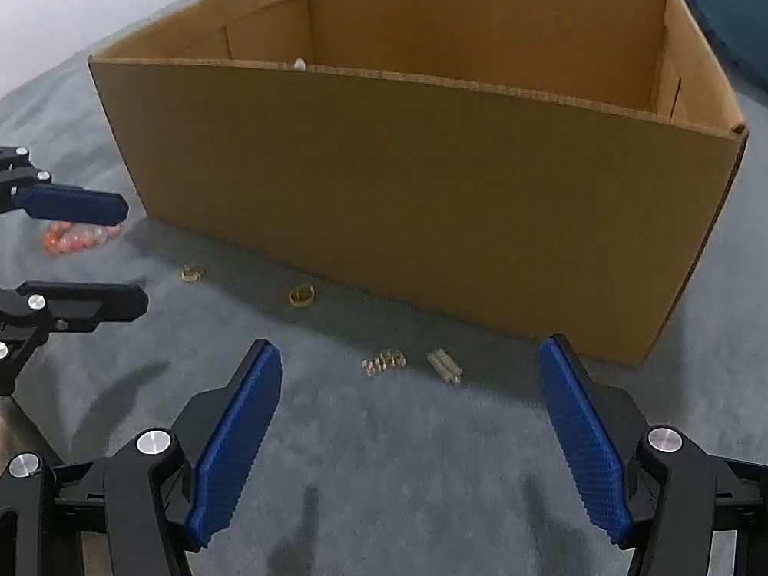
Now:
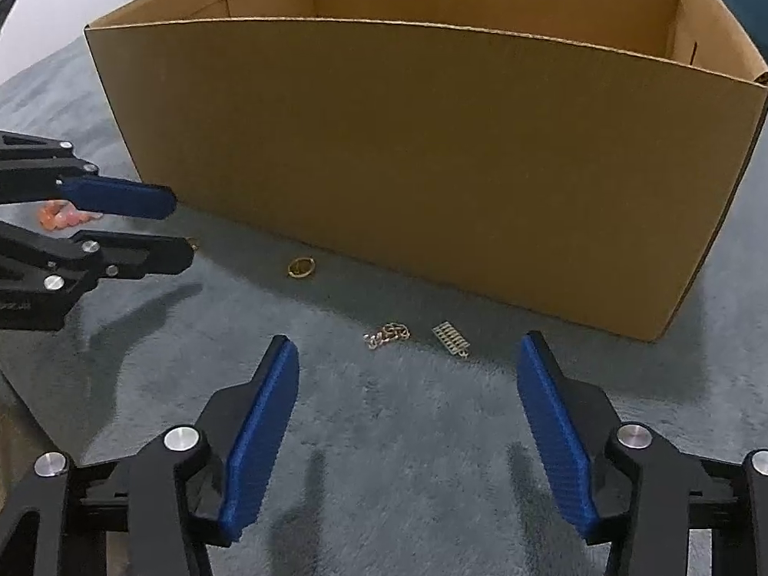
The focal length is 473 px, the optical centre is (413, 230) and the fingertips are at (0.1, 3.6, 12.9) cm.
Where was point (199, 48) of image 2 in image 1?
[198, 87]
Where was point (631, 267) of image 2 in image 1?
[614, 301]
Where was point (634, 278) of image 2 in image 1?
[617, 310]
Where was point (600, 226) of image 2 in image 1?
[585, 264]
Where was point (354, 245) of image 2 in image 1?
[352, 275]
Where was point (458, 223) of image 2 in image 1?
[451, 259]
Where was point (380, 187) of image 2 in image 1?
[377, 225]
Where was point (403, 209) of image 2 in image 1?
[399, 245]
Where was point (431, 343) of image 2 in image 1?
[426, 369]
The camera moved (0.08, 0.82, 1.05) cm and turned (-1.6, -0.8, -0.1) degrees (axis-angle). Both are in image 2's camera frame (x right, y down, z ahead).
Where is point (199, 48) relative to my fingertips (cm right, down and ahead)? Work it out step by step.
In image 1: (198, 87)
Lens distortion: too large to triangulate
Estimated depth ≈ 16.0 cm
Right of the camera ≈ -8.3 cm
Down from the camera ≈ -7.0 cm
Offset = (right, down, depth) − fingertips = (-8.3, -7.0, 16.0) − (0.1, 3.6, 12.9) = (-8.4, -10.6, 3.1) cm
If I closed now, would that point be between the fingertips? no
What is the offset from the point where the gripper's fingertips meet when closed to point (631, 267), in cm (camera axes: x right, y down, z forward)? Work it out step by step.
In image 1: (614, 301)
Lens distortion: too large to triangulate
Estimated depth ≈ 14.5 cm
Right of the camera ≈ 7.2 cm
Down from the camera ≈ 1.2 cm
Offset = (right, down, depth) − fingertips = (7.2, 1.2, 14.5) − (0.1, 3.6, 12.9) = (7.1, -2.4, 1.6) cm
If I closed now, would that point be between the fingertips? no
